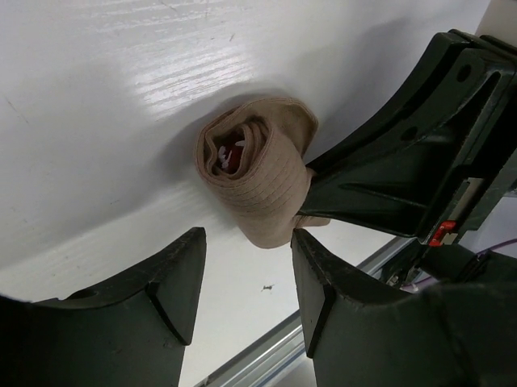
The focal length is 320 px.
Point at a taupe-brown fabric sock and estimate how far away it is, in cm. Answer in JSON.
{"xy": [264, 193], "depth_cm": 15.4}
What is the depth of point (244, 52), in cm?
15.1
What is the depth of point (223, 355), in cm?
28.4
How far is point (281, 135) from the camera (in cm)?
15.5
